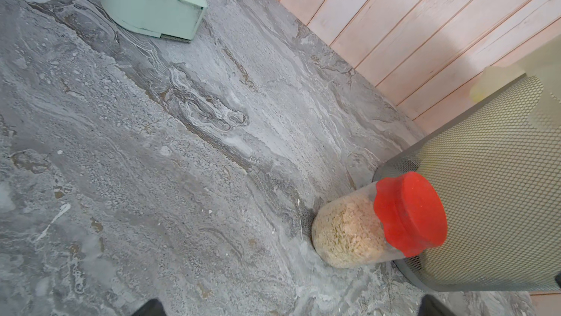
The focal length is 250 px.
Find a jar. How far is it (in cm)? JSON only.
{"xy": [383, 223], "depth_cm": 21.6}
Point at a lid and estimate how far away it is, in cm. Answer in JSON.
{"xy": [408, 204], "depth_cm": 20.0}
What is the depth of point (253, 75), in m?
0.352
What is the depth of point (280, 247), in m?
0.269
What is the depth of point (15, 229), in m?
0.166
